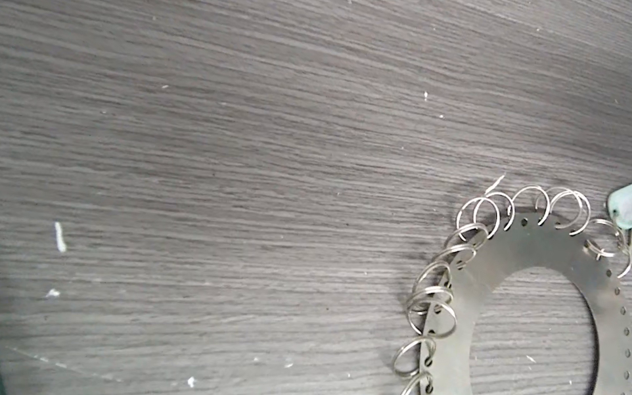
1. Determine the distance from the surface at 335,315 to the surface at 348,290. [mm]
12
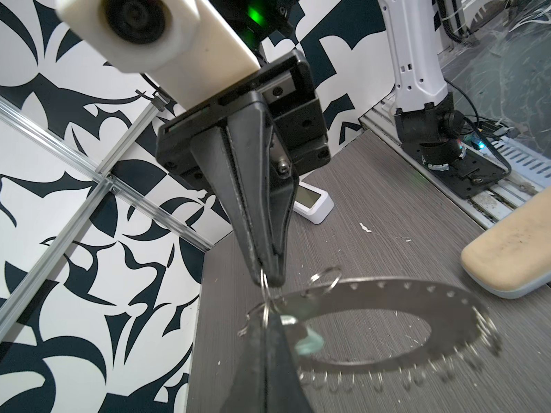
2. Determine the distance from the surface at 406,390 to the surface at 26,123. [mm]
1002
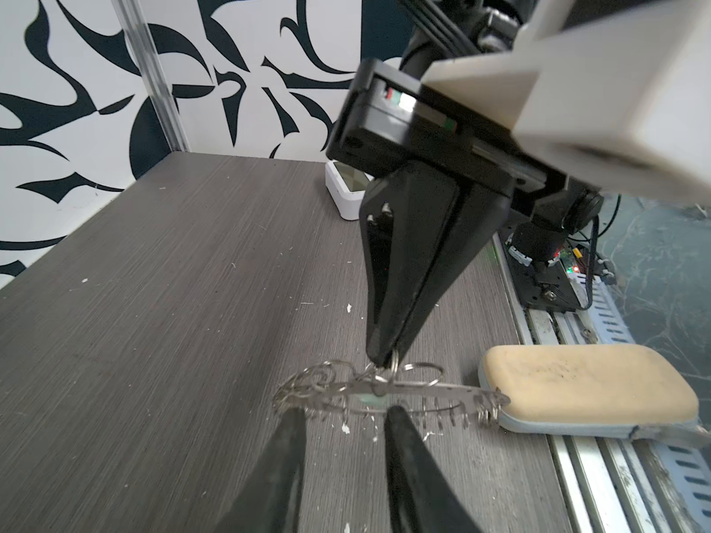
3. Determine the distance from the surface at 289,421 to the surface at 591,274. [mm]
439
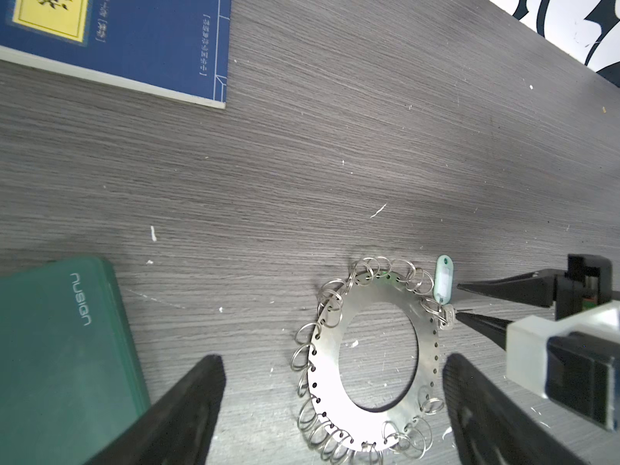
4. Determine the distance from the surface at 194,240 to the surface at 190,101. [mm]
98
